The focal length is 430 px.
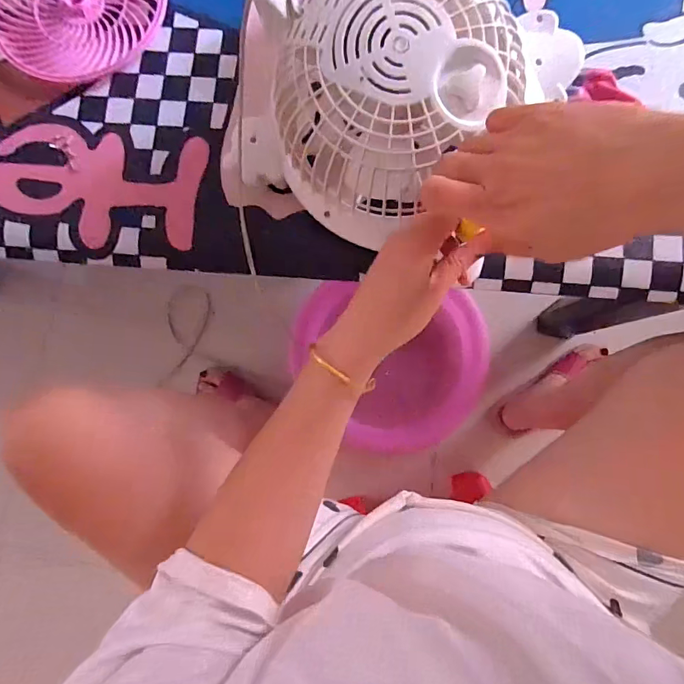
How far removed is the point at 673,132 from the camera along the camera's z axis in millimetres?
187

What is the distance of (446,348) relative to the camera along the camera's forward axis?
79.7 cm

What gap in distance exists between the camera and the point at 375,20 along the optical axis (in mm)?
285

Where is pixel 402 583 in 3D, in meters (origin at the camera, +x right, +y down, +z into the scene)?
(0.041, 0.159, 0.289)

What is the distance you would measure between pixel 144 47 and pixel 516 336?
72.5 cm

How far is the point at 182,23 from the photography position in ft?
1.500

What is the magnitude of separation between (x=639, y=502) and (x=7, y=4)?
33.37 inches

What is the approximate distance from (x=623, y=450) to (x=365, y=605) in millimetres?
367

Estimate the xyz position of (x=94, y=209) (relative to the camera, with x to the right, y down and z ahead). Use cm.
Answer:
(-24.2, -13.2, 44.5)

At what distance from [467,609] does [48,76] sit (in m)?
0.593

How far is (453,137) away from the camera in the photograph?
11.61 inches

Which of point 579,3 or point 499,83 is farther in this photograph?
point 579,3

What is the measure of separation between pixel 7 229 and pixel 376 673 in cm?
50.4

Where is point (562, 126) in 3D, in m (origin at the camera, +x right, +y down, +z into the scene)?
(0.114, -0.111, 0.213)

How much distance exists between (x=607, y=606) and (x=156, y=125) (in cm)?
64.7

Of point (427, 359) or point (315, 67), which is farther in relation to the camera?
point (427, 359)

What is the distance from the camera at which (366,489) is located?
848 mm

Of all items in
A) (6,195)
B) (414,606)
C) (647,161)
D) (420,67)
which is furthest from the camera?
(6,195)

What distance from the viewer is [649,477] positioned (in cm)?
44.7

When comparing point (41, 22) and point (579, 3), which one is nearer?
point (579, 3)

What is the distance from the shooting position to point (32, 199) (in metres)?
0.459

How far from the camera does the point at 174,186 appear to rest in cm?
44.4

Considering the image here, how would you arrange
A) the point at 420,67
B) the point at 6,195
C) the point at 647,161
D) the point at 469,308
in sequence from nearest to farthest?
the point at 647,161, the point at 420,67, the point at 6,195, the point at 469,308
